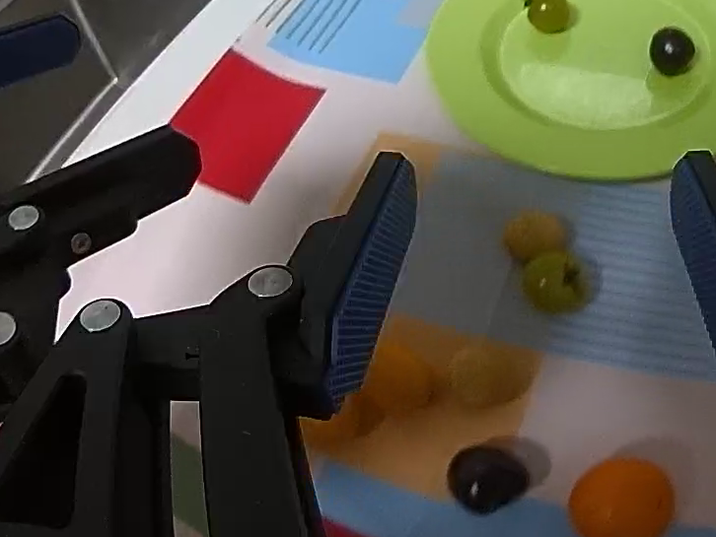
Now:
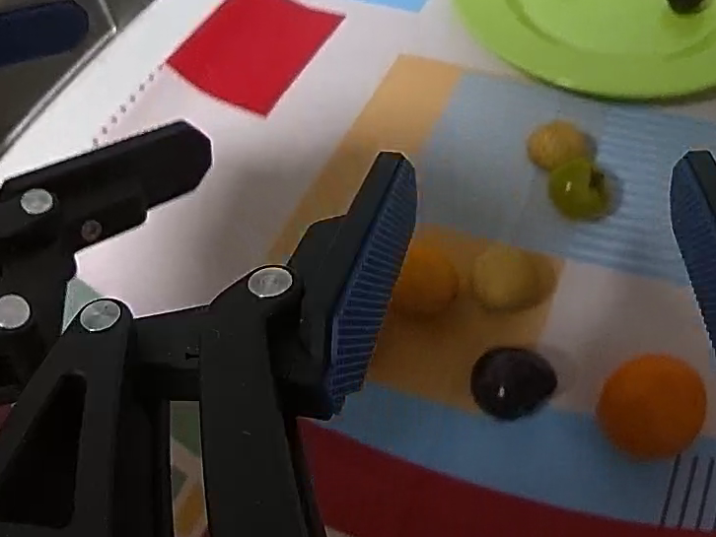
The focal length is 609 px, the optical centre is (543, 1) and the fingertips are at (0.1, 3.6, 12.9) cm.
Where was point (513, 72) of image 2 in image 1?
[490, 154]
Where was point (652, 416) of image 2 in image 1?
[617, 520]
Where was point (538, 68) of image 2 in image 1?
[516, 149]
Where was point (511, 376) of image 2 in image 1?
[488, 470]
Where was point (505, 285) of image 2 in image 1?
[481, 382]
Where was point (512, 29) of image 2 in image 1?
[490, 103]
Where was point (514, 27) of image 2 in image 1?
[492, 100]
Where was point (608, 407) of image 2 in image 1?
[581, 503]
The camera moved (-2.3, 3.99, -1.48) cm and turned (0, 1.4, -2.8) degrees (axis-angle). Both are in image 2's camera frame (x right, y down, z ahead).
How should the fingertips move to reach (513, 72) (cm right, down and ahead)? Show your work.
In image 1: (490, 154)
Lens distortion: small
With the camera's turn undone = (490, 154) rotated by (0, -1.4, 2.8) degrees = (468, 151)
Shift in y = 151 - 72 = 79 px
Pixels from centre = 151 - 1 = 150 px
Depth = (focal length × move down - pixels from centre × move ahead) / shift = (609 × 3.99 - 150 × (-1.48)) / 79 = (2429.91 - (-222)) / 79 = 2651.91 / 79 = 33.6 cm
Right of the camera = (x - centre x) × depth / focal length = (513 - 543) × 33.6 / 609 = -1.7 cm
Down from the camera = (y - centre y) × depth / focal length = (72 - 1) × 33.6 / 609 = 3.9 cm
Offset = (right, down, depth) - fingertips = (-1.7, 3.9, 33.6) - (0.1, 3.6, 12.9) = (-1.8, 0.3, 20.7) cm
If I closed now, would that point be between the fingertips? no
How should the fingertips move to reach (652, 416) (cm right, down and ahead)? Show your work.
In image 1: (617, 520)
Lens distortion: too large to triangulate
Depth by eye ≈ 16.3 cm
Right of the camera ≈ 3.6 cm
Down from the camera ≈ 13.6 cm
Offset = (right, down, depth) - fingertips = (3.6, 13.6, 16.3) - (0.1, 3.6, 12.9) = (3.5, 10.0, 3.4) cm
If I closed now, would that point be between the fingertips? no
